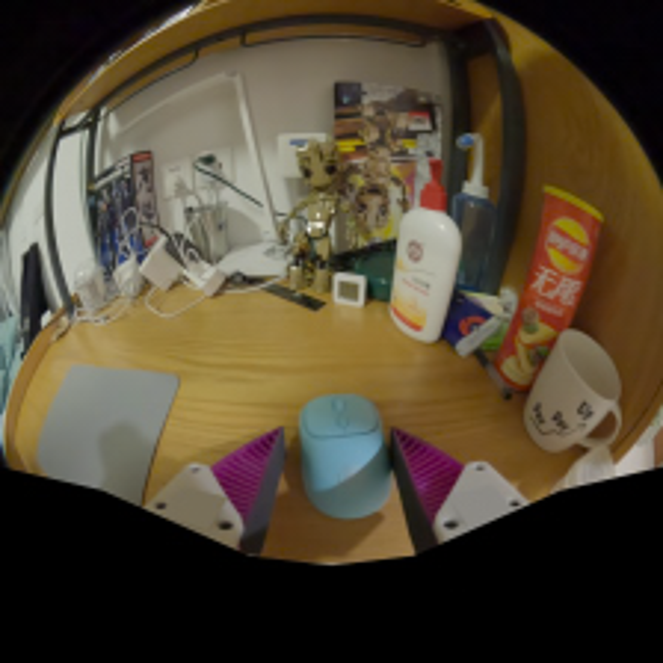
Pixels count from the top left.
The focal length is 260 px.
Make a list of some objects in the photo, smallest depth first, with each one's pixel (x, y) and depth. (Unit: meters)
white lotion bottle: [427, 250]; 0.233 m
blue pump bottle: [475, 214]; 0.301 m
gold figurine: [318, 161]; 0.327 m
small white digital clock: [350, 288]; 0.349 m
white power adapter: [208, 279]; 0.364 m
black ruler: [309, 303]; 0.364 m
white power adapter: [128, 279]; 0.380 m
white power adapter: [158, 264]; 0.381 m

